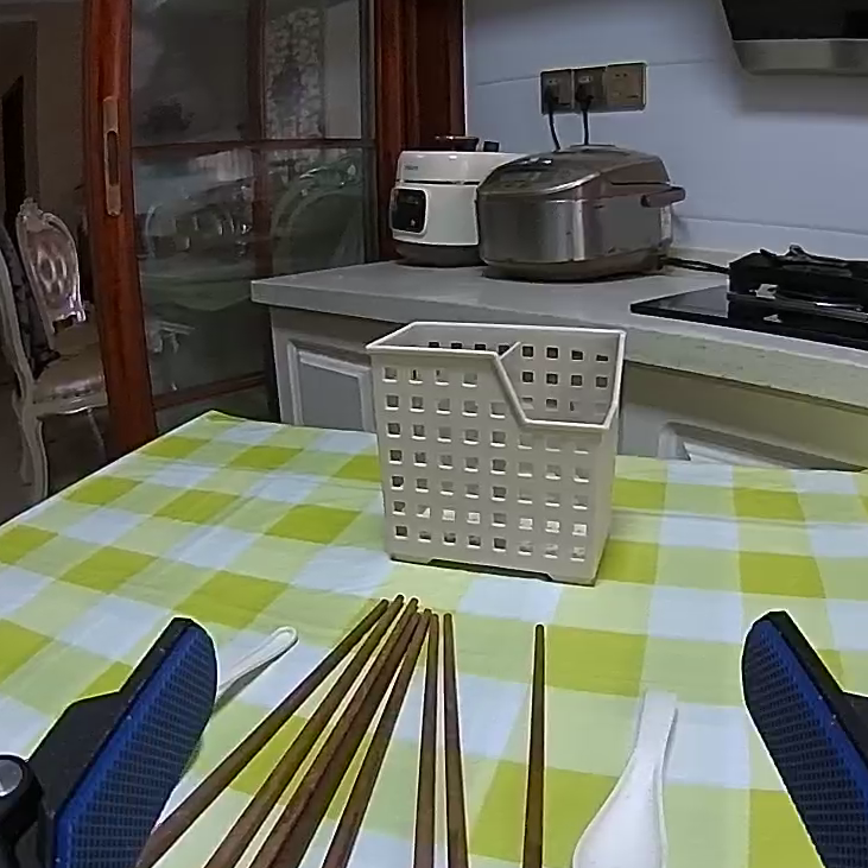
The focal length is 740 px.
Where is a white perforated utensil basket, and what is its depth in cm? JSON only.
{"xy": [498, 428], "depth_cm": 43.5}
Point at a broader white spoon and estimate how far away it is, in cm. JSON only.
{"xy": [623, 846], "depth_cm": 24.5}
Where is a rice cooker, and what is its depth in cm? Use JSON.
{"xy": [431, 203], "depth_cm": 131.0}
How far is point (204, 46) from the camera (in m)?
1.260
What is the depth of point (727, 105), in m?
1.194
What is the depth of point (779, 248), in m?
1.209
